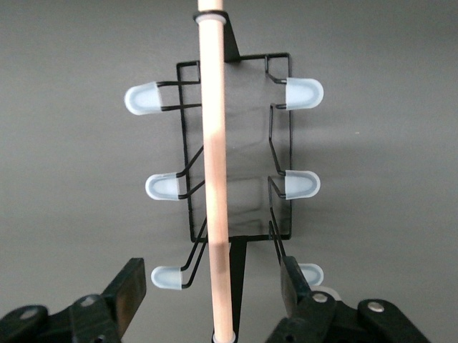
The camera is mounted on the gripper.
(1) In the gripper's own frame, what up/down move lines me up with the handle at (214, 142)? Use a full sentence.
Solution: The TCP, moving up or down in gripper coordinates to center on the handle at (214, 142), needs to go 0.081 m up.
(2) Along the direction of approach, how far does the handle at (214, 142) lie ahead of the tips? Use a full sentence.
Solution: The approach depth from the fingertips to the handle at (214, 142) is about 0.012 m.
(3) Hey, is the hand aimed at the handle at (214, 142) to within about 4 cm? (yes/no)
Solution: no
